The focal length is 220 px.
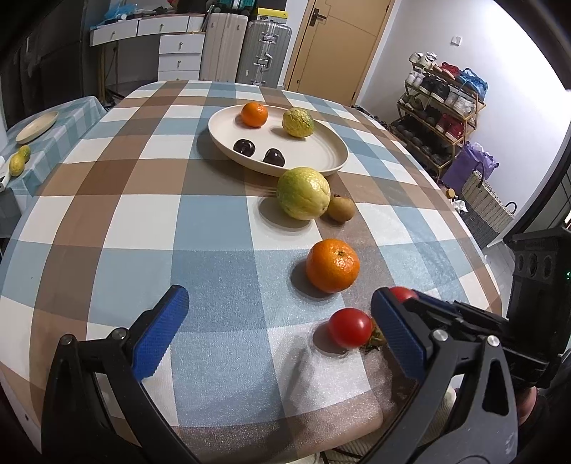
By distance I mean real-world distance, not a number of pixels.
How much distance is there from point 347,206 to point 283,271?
0.096 metres

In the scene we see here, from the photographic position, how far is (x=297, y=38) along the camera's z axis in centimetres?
168.0

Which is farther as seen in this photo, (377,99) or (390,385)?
(377,99)

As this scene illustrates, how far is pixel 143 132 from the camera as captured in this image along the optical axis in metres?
0.262

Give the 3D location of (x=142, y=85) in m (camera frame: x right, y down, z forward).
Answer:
(-1.372, -1.383, 1.558)

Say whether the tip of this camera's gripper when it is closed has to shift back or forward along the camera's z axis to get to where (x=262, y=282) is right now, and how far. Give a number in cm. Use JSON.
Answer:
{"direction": "forward", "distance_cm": 3.2}

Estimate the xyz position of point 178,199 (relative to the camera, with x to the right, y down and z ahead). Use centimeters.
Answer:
(-9.8, -2.3, 19.7)

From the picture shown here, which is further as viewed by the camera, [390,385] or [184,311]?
[390,385]

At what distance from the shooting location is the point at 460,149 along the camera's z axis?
1.171 m

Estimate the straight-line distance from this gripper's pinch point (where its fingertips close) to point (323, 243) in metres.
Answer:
0.050

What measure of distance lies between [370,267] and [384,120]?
250.5 cm

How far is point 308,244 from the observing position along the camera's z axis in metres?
0.199

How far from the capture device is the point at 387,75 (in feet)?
6.242

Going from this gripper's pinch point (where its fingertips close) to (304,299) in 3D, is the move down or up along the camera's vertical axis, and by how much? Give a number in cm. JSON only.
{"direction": "down", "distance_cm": 2.4}

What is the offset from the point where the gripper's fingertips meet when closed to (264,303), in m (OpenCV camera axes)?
(-0.011, 0.023, 0.021)

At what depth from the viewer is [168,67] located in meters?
1.249

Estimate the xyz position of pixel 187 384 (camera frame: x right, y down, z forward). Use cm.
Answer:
(-5.7, 9.9, 9.9)

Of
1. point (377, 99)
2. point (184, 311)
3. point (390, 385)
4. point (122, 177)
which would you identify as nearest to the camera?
point (184, 311)

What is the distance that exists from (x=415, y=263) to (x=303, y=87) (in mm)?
2561

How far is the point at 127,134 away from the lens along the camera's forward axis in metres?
0.253

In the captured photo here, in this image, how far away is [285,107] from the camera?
447mm

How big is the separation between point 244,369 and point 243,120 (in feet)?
1.065

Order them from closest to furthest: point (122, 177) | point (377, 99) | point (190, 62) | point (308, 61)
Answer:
point (122, 177), point (190, 62), point (308, 61), point (377, 99)

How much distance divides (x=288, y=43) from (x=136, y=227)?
187.0cm

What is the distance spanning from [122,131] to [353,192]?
14.04 inches

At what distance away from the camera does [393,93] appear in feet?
6.208
